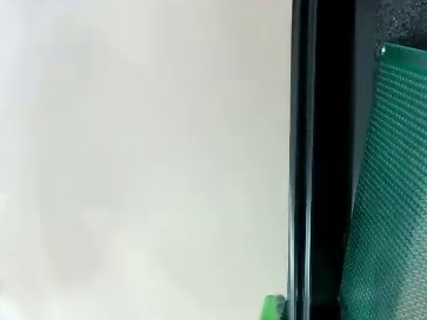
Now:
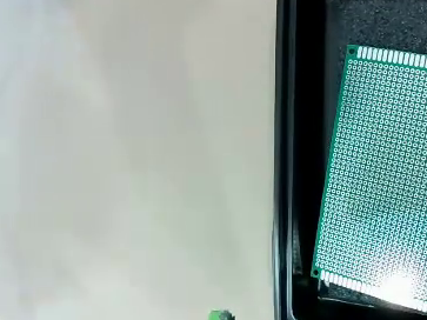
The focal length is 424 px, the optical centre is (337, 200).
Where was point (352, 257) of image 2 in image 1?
hidden
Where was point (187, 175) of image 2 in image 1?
[198, 187]
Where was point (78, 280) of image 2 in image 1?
[91, 281]
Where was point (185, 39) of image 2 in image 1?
[194, 30]
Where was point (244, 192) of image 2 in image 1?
[259, 211]
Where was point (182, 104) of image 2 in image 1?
[192, 105]
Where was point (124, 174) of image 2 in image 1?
[132, 178]
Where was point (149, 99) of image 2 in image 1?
[157, 98]
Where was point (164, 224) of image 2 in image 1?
[174, 236]
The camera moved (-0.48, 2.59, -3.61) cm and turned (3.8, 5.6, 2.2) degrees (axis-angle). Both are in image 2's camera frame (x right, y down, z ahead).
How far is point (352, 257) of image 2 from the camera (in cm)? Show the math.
Same point in image 1: hidden, so can't triangulate
Depth by eye ~ 21.4 cm
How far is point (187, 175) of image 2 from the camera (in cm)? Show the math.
Same point in image 1: (198, 187)
Lens distortion: too large to triangulate
Depth by eye ~ 25.2 cm
